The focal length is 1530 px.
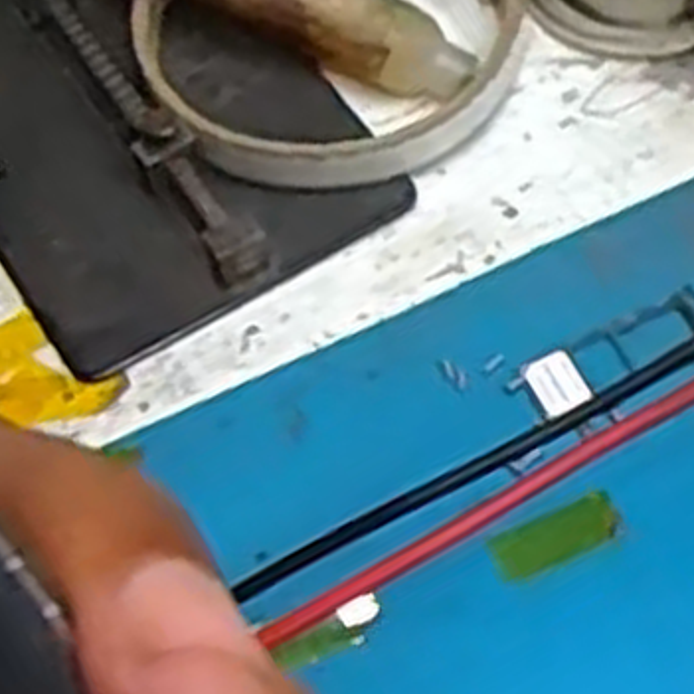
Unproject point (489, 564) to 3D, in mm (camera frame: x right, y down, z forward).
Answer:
(26, 39, 275)

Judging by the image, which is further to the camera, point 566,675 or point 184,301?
point 184,301

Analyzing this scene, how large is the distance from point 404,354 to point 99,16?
0.392 feet

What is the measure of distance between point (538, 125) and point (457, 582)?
10.8 centimetres

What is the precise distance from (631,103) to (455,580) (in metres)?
0.117

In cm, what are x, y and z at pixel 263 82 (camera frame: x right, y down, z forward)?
(-1.8, -5.7, 34.0)

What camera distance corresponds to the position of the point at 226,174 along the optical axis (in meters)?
0.322

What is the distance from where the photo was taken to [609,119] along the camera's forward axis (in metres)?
0.329

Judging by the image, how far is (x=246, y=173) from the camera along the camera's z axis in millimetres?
321

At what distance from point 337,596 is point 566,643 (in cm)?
4.7

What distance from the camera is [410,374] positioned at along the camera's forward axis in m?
0.296

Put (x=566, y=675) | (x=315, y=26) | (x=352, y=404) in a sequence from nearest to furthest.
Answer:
(x=566, y=675) < (x=352, y=404) < (x=315, y=26)

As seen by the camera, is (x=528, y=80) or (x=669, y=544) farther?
(x=528, y=80)

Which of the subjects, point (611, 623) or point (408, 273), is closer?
point (611, 623)

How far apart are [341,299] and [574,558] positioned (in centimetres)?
7.3

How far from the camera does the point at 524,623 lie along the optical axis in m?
0.268

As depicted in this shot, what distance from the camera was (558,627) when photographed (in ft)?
0.879

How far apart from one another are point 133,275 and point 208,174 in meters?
0.027

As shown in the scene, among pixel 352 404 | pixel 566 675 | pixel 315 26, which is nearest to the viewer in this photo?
pixel 566 675

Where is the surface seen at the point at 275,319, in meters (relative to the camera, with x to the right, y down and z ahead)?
(-0.014, -0.005, 0.309)

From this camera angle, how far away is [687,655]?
0.263 meters

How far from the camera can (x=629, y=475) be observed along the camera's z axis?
28.3 centimetres

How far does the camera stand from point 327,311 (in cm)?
30.9
